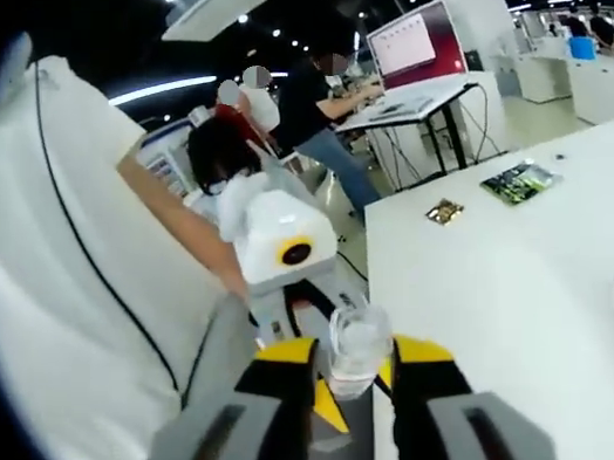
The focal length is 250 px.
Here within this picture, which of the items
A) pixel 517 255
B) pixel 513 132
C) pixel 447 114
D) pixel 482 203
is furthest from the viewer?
pixel 513 132

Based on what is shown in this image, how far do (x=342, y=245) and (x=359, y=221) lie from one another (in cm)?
28.1

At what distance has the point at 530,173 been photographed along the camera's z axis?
33.7 centimetres

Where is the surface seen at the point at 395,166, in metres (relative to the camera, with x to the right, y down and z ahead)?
(0.699, -0.514, 1.837)

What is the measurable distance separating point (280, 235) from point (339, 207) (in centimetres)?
224.9

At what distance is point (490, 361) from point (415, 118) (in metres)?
0.43

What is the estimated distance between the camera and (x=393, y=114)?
47.2cm

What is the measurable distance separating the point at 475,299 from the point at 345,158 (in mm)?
1426

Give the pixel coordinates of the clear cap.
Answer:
[357, 347]

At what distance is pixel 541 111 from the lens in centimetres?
178.8

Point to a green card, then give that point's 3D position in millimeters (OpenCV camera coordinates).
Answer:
(522, 179), at (421, -104, 342)

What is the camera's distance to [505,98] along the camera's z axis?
2614mm

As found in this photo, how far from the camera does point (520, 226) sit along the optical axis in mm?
279

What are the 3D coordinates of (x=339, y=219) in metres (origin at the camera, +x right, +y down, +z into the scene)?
(0.288, -0.095, 2.188)

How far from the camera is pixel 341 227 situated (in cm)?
205.0

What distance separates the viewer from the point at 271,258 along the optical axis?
161 millimetres

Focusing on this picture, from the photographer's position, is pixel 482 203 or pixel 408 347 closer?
pixel 408 347

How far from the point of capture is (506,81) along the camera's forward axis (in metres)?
2.46

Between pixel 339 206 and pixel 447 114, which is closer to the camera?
pixel 447 114
